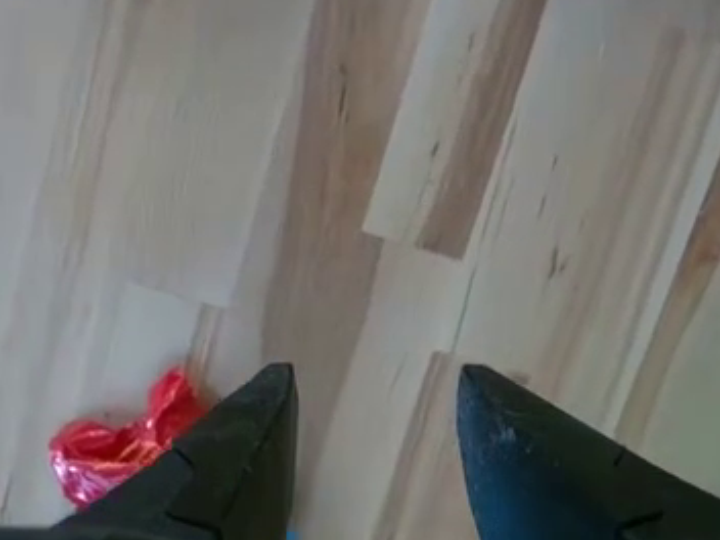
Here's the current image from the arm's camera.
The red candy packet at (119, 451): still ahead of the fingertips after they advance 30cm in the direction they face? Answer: No
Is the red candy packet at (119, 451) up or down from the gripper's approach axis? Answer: It's down in the gripper's frame.
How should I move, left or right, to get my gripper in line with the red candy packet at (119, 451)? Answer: Left, judging by the image.
